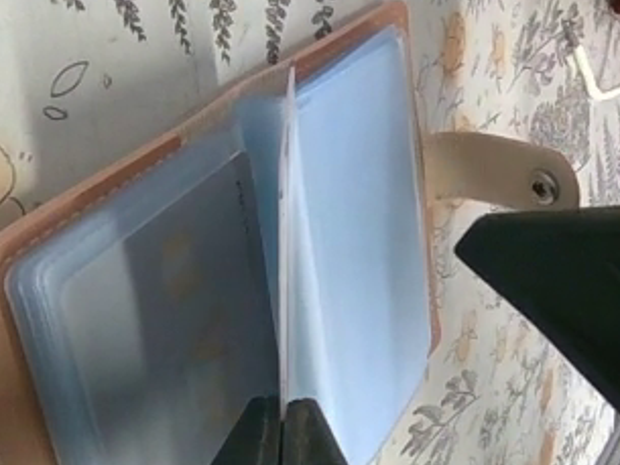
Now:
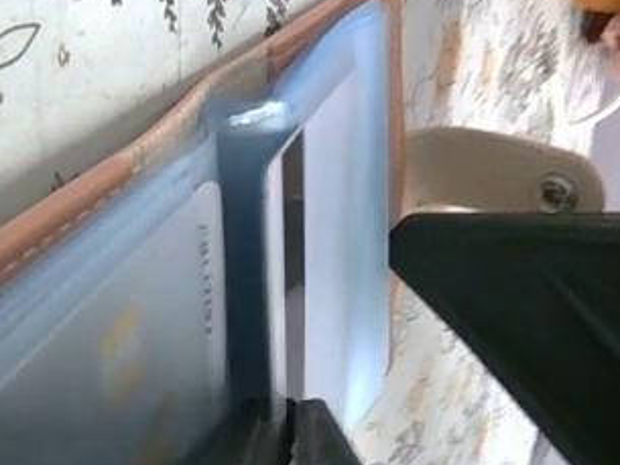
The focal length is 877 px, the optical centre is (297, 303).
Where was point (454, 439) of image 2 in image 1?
[514, 390]
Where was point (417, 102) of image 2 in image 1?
[424, 86]
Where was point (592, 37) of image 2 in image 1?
[618, 7]
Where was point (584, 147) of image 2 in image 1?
out of view
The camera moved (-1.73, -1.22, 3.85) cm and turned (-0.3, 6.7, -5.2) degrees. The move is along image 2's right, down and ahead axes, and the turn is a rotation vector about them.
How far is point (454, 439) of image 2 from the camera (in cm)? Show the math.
Match in image 1: (514, 390)
Lens distortion: small
With the camera's turn undone = (514, 390) rotated by (0.3, -6.7, 5.2) degrees = (400, 398)
Shift in x = 400 - 454 = -54 px
Pixels from centre = 400 - 297 = 103 px
Depth = (focal length * move right - pixels from centre * move ahead) / shift = (877 * (-1.73) - 103 * 3.85) / (-54) = (-1517.21 - 396.55) / (-54) = -1913.76 / (-54) = 35.4 cm
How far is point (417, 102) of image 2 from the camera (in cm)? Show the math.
Match in image 1: (424, 86)
Lens distortion: small
With the camera's turn undone = (424, 86) rotated by (0.3, -6.7, 5.2) degrees = (340, 91)
Shift in x = 340 - 417 = -77 px
Pixels from centre = 340 - 297 = 43 px
Depth = (focal length * move right - pixels from centre * move ahead) / shift = (877 * (-1.73) - 43 * 3.85) / (-77) = (-1517.21 - 165.55) / (-77) = -1682.76 / (-77) = 21.9 cm
